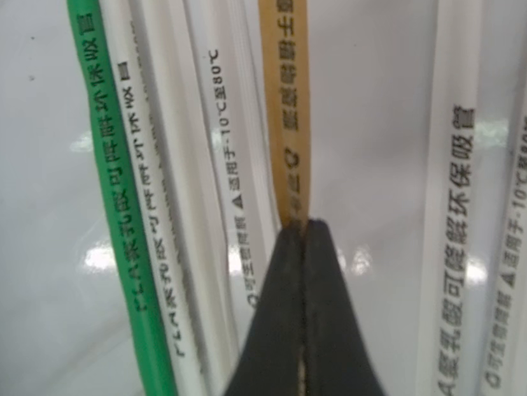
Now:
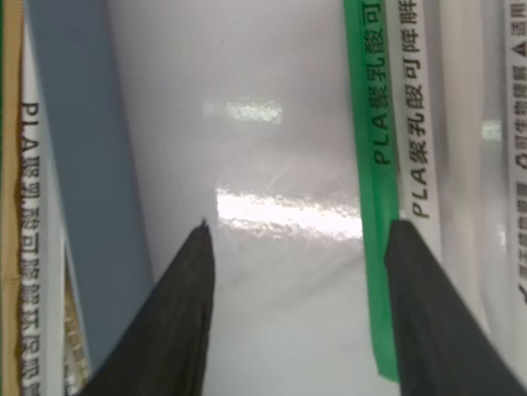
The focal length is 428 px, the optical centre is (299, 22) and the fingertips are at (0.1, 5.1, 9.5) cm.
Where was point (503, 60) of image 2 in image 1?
[226, 212]
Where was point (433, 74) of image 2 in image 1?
[169, 229]
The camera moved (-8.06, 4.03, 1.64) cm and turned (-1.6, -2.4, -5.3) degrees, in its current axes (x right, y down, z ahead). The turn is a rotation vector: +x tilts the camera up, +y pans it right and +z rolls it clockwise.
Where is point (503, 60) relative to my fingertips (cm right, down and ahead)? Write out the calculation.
Match in image 1: (226, 212)
Lens distortion: small
Without the rotation = (226, 212) rotated by (1.6, 2.4, 5.3) degrees = (229, 190)
Shift in x = 229 - 503 = -274 px
Pixels from centre = 229 - 299 = -70 px
Depth = (focal length * move right - pixels from centre * move ahead) / shift = (428 * (-8.06) - (-70) * 1.64) / (-274) = (-3449.68 - (-114.8)) / (-274) = -3334.88 / (-274) = 12.2 cm
Right of the camera = (x - centre x) * depth / focal length = (503 - 299) * 12.2 / 428 = 5.8 cm
Down from the camera = (y - centre y) * depth / focal length = (60 - 22) * 12.2 / 428 = 1.1 cm
Offset = (right, down, depth) - fingertips = (5.8, 1.1, 12.2) - (0.1, 5.1, 9.5) = (5.7, -4.0, 2.7) cm
Between the fingers? no
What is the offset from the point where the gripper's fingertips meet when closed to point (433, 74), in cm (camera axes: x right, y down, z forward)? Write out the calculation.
Match in image 1: (169, 229)
Lens distortion: small
Without the rotation = (169, 229) rotated by (1.6, 2.4, 5.3) degrees = (172, 200)
Shift in x = 172 - 433 = -261 px
Pixels from centre = 172 - 299 = -127 px
Depth = (focal length * move right - pixels from centre * move ahead) / shift = (428 * (-8.06) - (-127) * 1.64) / (-261) = (-3449.68 - (-208.28)) / (-261) = -3241.4 / (-261) = 12.4 cm
Right of the camera = (x - centre x) * depth / focal length = (433 - 299) * 12.4 / 428 = 3.9 cm
Down from the camera = (y - centre y) * depth / focal length = (74 - 22) * 12.4 / 428 = 1.5 cm
Offset = (right, down, depth) - fingertips = (3.9, 1.5, 12.4) - (0.1, 5.1, 9.5) = (3.8, -3.6, 2.9) cm
Between the fingers? no
